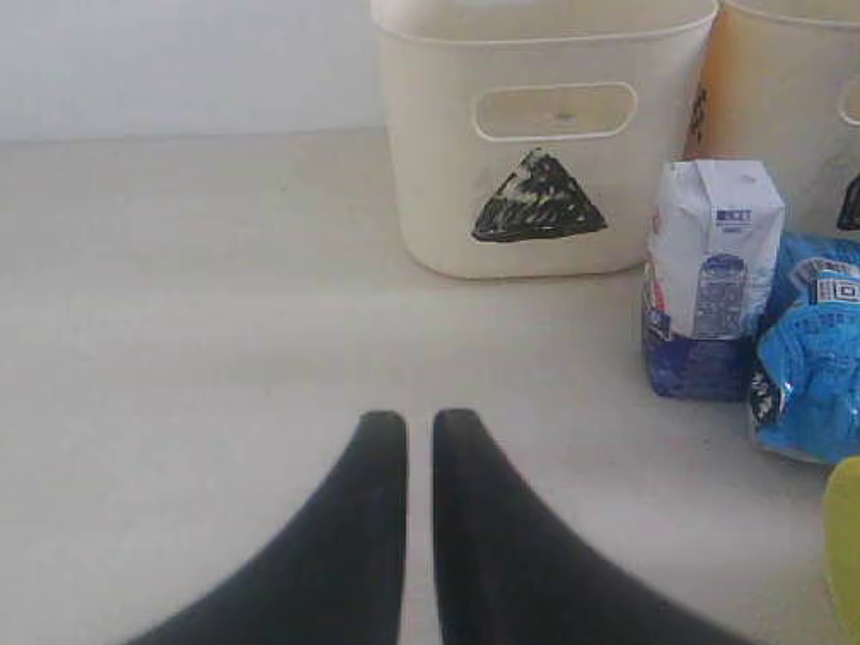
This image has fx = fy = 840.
Would the white carton located at 710,270 remain out ahead of the end effector after it moves 390 millimeters forward?
no
Where does the white carton located at 710,270 sit laterally compared with the fingertips? (Unit: mm) No need to be exact.
right 115 millimeters
